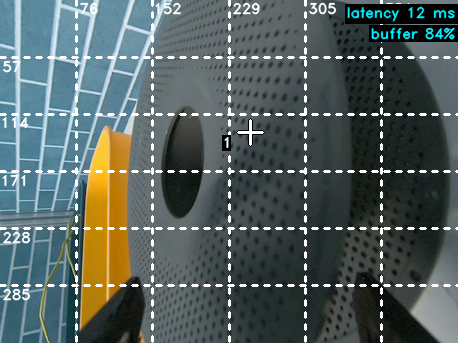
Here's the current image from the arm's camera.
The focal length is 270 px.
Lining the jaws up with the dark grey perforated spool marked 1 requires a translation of 0 cm right and 5 cm up.
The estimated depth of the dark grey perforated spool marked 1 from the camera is 9 cm.
